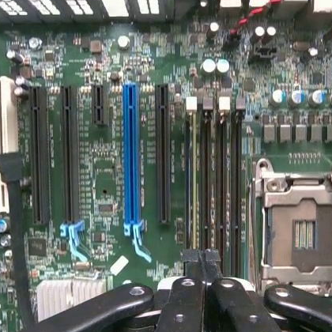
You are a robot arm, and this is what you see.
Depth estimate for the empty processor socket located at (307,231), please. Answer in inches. About 8.2 inches.
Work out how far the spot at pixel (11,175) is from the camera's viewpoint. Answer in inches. About 7.6 inches.
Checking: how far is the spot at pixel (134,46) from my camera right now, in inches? About 8.2 inches.
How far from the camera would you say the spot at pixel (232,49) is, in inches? About 8.1 inches.
